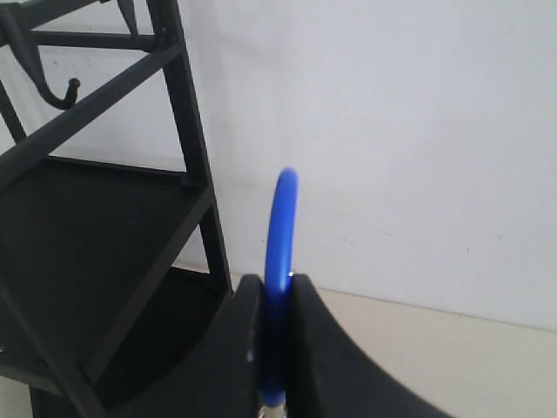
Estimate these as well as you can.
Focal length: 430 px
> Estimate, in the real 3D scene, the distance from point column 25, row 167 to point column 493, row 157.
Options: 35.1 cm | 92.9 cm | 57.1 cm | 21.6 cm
35.1 cm
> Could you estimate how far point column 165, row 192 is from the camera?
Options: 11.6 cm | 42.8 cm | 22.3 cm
42.8 cm
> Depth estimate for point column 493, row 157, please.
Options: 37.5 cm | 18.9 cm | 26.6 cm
37.5 cm
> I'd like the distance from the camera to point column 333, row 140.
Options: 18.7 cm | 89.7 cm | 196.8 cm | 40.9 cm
40.9 cm
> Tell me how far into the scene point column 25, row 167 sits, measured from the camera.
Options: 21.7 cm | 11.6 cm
21.7 cm
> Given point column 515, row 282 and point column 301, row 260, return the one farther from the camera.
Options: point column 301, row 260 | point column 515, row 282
point column 301, row 260
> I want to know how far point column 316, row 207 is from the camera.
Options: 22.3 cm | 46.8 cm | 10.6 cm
46.8 cm
